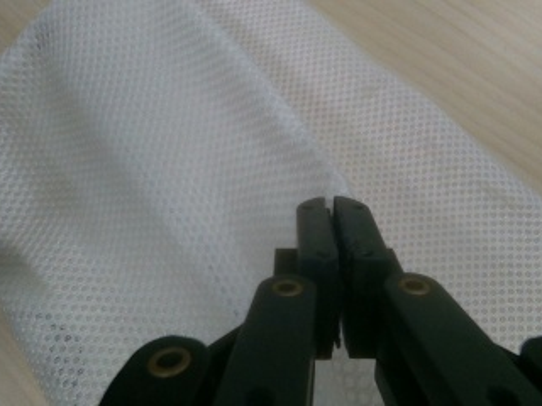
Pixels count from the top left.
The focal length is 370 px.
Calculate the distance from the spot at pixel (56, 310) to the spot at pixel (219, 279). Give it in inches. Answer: They're about 3.0 inches apart.
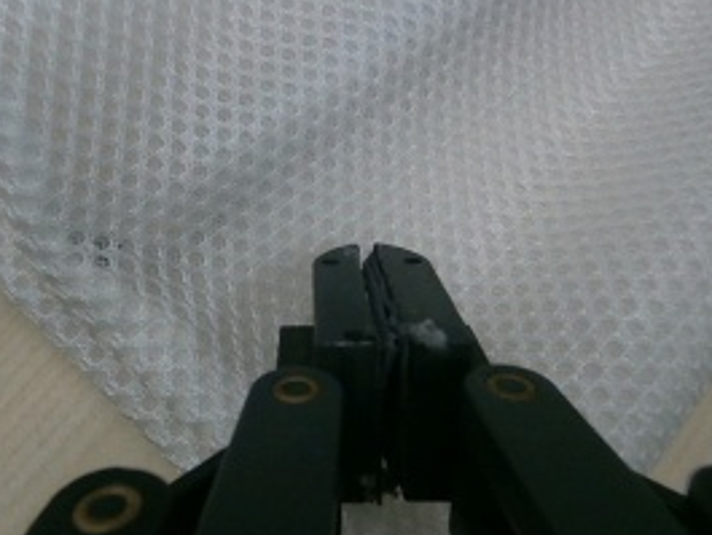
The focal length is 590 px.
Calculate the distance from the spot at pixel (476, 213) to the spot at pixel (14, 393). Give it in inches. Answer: They're about 3.8 inches apart.
